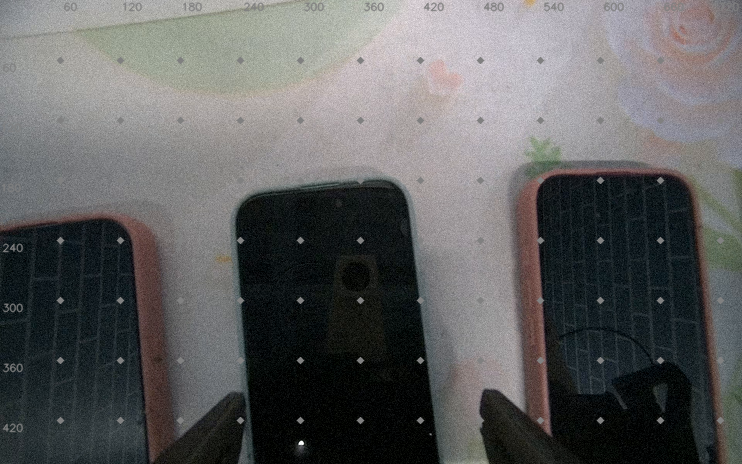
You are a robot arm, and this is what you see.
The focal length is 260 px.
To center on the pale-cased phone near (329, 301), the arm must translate left.
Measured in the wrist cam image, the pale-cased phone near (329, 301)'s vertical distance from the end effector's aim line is 2 centimetres up.
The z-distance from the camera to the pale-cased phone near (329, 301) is 10 centimetres.
